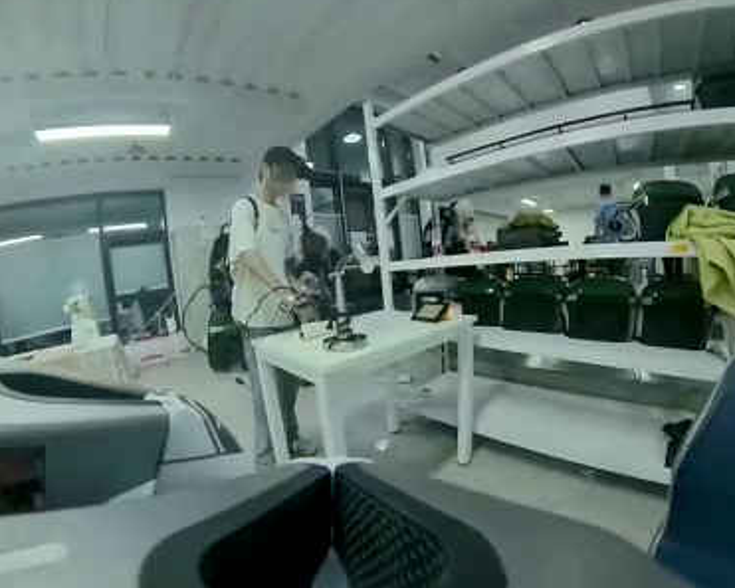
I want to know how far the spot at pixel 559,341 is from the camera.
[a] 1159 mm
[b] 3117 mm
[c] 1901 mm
a
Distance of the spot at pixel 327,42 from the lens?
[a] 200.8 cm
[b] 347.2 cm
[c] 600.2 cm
a
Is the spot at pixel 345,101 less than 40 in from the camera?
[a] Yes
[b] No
b
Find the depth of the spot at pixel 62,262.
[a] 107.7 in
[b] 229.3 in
a
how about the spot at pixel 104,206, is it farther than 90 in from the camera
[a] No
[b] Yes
b
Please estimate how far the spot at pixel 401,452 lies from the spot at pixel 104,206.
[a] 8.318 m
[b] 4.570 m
b
